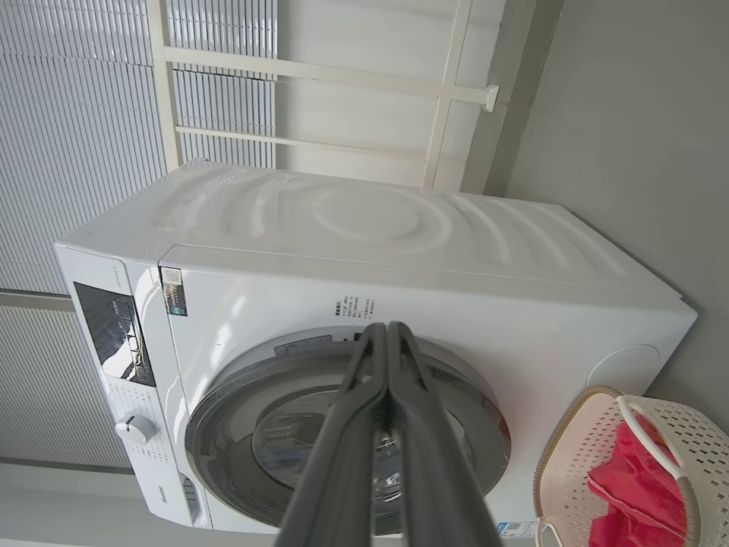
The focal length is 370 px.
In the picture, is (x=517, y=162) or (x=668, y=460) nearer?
(x=668, y=460)

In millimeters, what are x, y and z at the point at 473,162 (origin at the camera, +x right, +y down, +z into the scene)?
(388, -392, 1354)

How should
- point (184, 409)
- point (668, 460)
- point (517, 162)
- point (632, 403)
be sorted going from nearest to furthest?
point (668, 460) → point (632, 403) → point (184, 409) → point (517, 162)

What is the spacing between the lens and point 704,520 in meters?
0.316

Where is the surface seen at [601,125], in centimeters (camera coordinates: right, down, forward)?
(49.0, -30.6, 77.5)

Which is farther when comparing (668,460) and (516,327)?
(516,327)

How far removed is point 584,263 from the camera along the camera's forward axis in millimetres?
571

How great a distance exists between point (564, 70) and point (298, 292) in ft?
3.045

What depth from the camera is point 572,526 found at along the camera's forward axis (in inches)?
21.77

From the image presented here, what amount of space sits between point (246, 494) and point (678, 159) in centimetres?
86.8

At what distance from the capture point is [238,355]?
1.645 ft

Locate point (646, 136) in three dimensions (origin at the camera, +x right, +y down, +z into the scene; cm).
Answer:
(48.6, -23.7, 63.7)

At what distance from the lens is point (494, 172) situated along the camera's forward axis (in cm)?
120.8

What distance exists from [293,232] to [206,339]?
0.192 metres

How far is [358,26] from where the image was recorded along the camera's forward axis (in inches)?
47.76

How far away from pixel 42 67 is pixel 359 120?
1.025 meters

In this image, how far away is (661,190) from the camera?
1.938 feet

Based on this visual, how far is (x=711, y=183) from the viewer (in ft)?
1.639

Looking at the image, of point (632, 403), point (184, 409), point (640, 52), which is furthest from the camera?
point (640, 52)

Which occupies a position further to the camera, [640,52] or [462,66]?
[462,66]

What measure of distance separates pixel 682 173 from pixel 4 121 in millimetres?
1884

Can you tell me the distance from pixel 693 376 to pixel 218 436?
675mm

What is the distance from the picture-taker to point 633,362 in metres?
0.508
